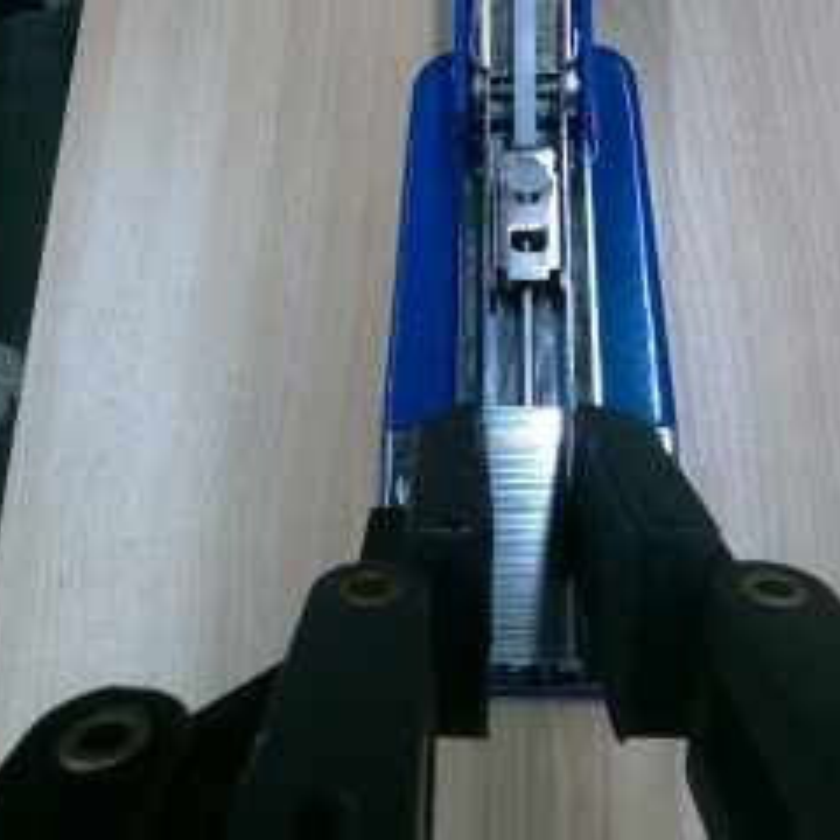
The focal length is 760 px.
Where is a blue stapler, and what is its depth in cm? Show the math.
Pixel: (530, 323)
Opposite edges: (393, 346), (666, 346)
Size in the image = 666 - 393 = 273 px
Real size ~ 5.3 cm
Depth = focal length * real size / size in the image = 760 * 5.3 / 273 = 14.8 cm
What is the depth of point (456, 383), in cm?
14.3
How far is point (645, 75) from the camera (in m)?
0.17
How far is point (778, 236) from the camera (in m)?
0.16
